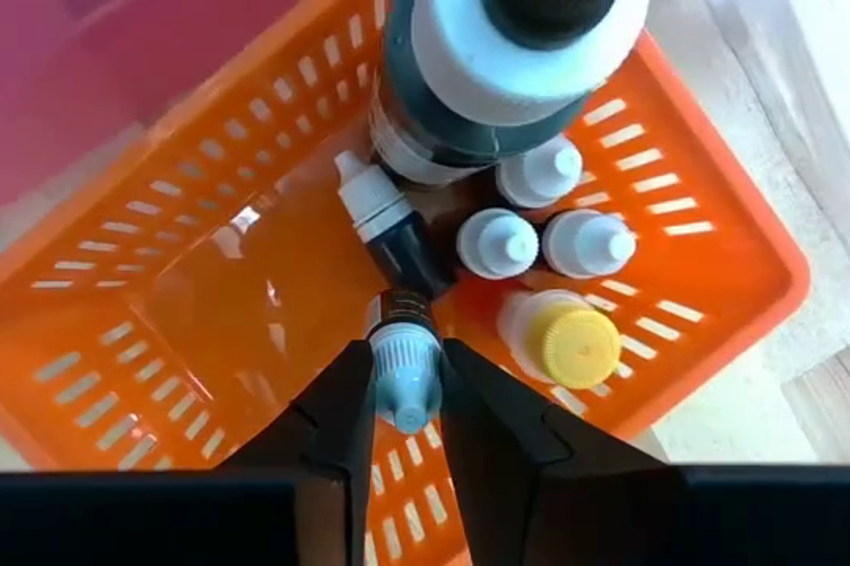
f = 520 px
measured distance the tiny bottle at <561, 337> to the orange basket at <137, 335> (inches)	4.6
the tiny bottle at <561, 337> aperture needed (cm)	2.5
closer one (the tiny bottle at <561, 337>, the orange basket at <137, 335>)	tiny bottle
